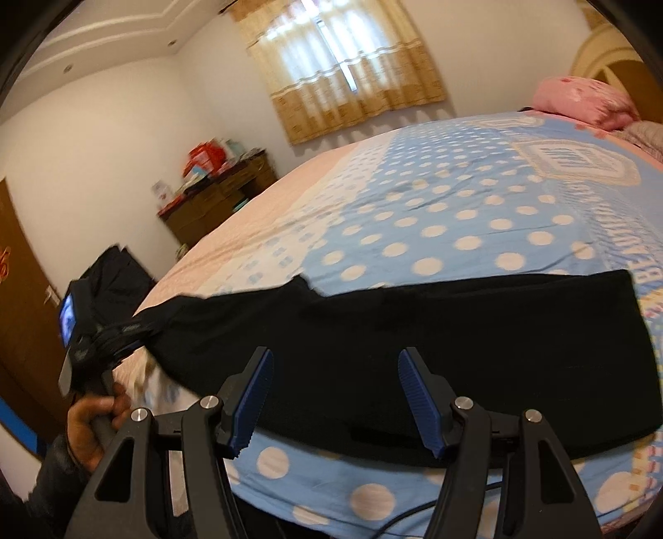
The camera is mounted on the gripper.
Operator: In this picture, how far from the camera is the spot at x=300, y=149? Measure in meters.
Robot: It's roughly 2.220 meters from the lens.
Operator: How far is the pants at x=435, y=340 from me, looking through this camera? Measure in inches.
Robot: 6.6 inches from the camera.
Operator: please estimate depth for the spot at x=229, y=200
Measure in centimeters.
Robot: Roughly 199.3 centimeters.
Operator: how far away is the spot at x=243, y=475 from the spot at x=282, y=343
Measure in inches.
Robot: Around 5.1 inches, point to point.
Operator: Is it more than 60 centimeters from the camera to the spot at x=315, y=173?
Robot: yes
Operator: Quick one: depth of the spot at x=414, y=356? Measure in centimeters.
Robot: That's 10.2 centimeters.
